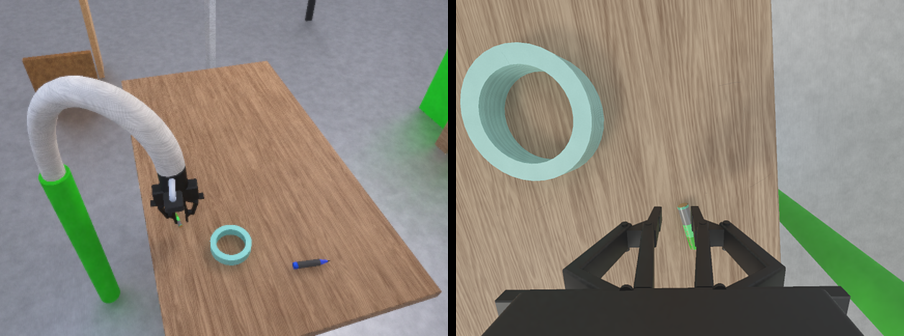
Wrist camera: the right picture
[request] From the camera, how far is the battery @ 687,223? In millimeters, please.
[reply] That's 193mm.
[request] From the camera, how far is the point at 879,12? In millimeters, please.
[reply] That's 821mm.
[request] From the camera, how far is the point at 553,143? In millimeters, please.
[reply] That's 194mm.
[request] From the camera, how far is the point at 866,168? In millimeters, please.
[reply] That's 947mm.
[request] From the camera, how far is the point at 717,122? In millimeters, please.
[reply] That's 183mm.
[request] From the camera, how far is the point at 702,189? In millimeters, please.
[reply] That's 197mm.
